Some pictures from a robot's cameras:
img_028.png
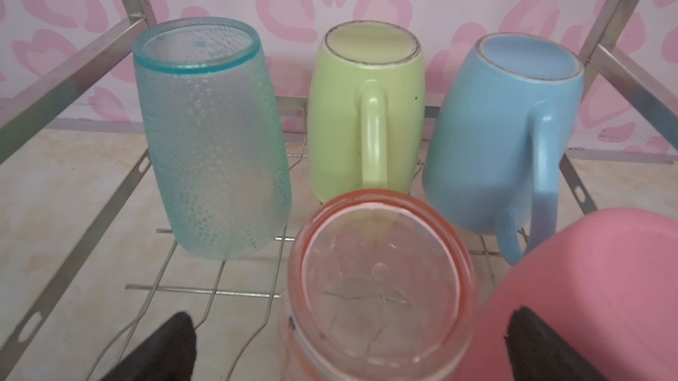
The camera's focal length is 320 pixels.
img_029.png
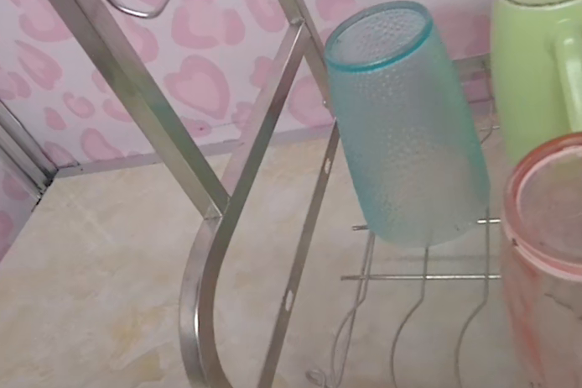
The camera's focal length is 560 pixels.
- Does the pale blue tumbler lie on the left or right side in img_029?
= right
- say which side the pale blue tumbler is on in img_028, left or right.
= left
